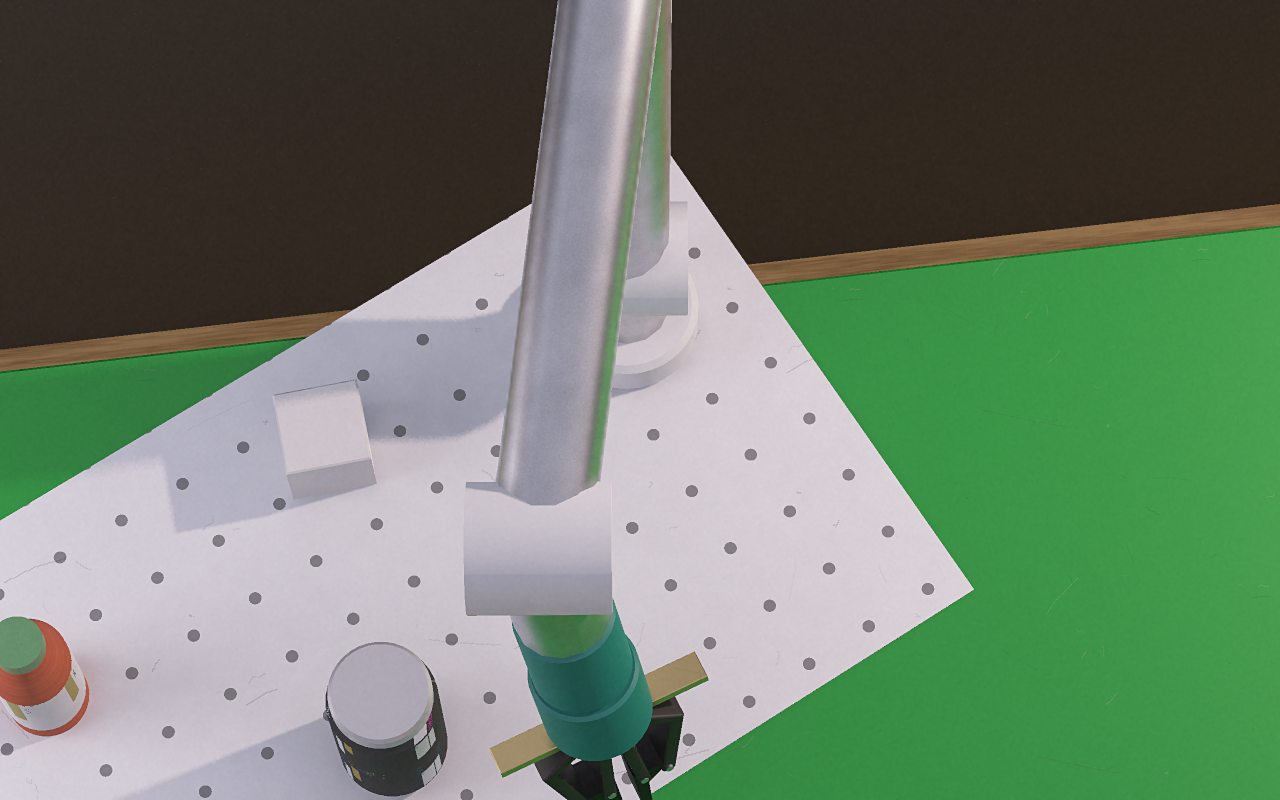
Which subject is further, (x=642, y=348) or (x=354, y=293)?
(x=354, y=293)

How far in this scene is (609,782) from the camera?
2.044 metres

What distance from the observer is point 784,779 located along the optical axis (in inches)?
86.79

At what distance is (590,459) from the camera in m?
1.834

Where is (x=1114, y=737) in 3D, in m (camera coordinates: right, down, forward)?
(0.277, 0.197, 2.212)

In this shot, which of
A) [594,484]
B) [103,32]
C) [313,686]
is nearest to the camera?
[594,484]

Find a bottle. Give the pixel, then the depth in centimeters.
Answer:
[40,677], 212.2 centimeters

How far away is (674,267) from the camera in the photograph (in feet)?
7.080

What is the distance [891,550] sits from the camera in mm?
2248

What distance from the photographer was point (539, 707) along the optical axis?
6.433ft

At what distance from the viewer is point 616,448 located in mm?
2268

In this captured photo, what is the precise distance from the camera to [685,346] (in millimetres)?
2259

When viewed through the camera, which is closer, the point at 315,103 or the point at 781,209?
the point at 315,103

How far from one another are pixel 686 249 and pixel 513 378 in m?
0.337

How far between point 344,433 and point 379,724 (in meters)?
0.210

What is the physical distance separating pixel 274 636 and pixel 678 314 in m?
0.306

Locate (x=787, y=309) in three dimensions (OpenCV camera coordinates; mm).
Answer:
(89, -55, 2298)

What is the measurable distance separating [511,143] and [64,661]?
681 millimetres
